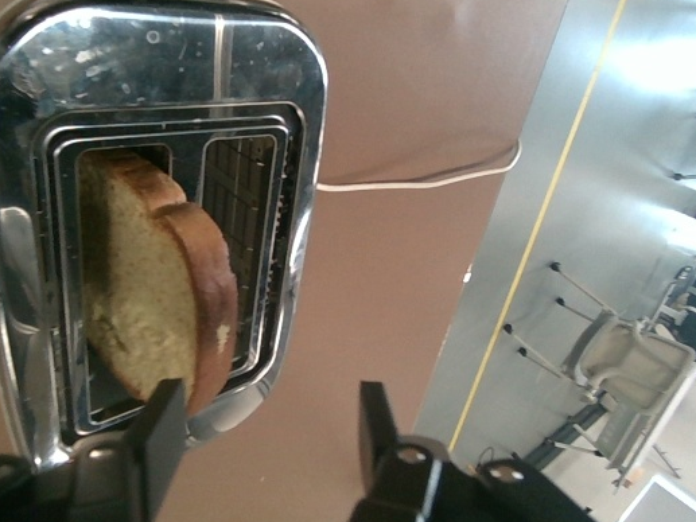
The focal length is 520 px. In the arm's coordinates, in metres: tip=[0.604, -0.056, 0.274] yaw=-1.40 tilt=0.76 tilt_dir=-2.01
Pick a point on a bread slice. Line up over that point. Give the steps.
Bread slice: at (159, 280)
Where the gripper would land: (205, 331)
Gap right in the picture ≈ -0.006 m
Gap up in the picture ≈ 0.013 m
Picture right, in the arm's axes = (cos(yaw), sin(yaw)) = (cos(-1.40), sin(-1.40)) = (0.170, -0.985)
Picture up, in the arm's axes = (-sin(yaw), cos(yaw)) = (0.985, 0.170)
Move = gap right * picture right + gap up * picture up = -0.006 * (0.170, -0.985) + 0.013 * (0.985, 0.170) = (0.012, 0.008) m
Goal = tip + move = (0.604, -0.056) + (0.012, 0.008) = (0.616, -0.048) m
Length of the move = sqrt(0.012^2 + 0.008^2) = 0.014 m
Already lined up (within 0.02 m)? 0.014 < 0.02, so yes
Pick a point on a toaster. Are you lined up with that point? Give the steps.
Toaster: at (54, 62)
Where the gripper would land: (205, 331)
Gap right in the picture ≈ -0.018 m
Gap up in the picture ≈ 0.092 m
Picture right, in the arm's axes = (cos(yaw), sin(yaw)) = (cos(-1.40), sin(-1.40)) = (0.170, -0.985)
Picture up, in the arm's axes = (-sin(yaw), cos(yaw)) = (0.985, 0.170)
Move = gap right * picture right + gap up * picture up = -0.018 * (0.170, -0.985) + 0.092 * (0.985, 0.170) = (0.088, 0.033) m
Goal = tip + move = (0.604, -0.056) + (0.088, 0.033) = (0.692, -0.023) m
Length of the move = sqrt(0.088^2 + 0.033^2) = 0.094 m
Lined up (within 0.02 m)? 0.094 >= 0.02, so no
